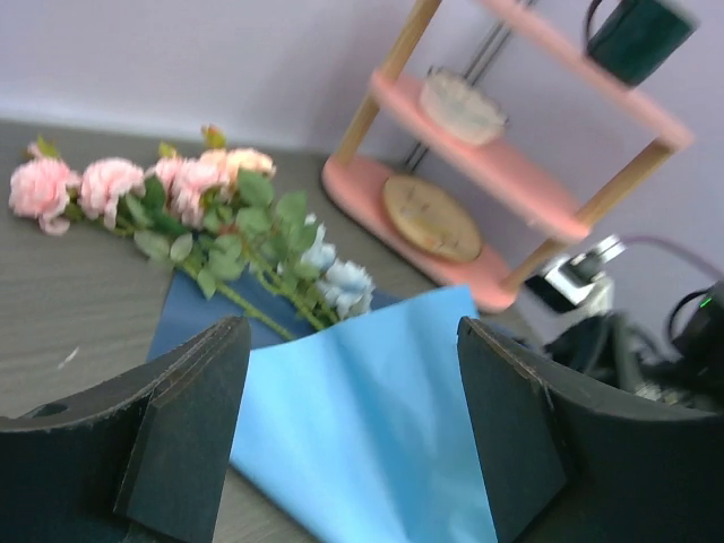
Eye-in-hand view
**Tell me the depth offset from pixel (596, 467) to pixel (283, 144).
A) 476 mm
B) 722 mm
C) 314 mm
D) 207 mm**
B)

**What's the depth to pixel (342, 267)?
A) 504 mm
B) 286 mm
C) 1566 mm
D) 888 mm**
A)

**how far is pixel (24, 18) from pixel (342, 267) in real life
A) 435 mm
B) 738 mm
C) 1251 mm
D) 256 mm**
A)

**Is pixel (128, 424) more remote from the camera than pixel (501, 310)?
A) No
B) Yes**
A)

**Tell me the distance from the camera to pixel (24, 18).
A) 262 mm
B) 475 mm**
B)

**Report the depth value at pixel (544, 137).
A) 785 mm
B) 191 mm
C) 387 mm**
A)

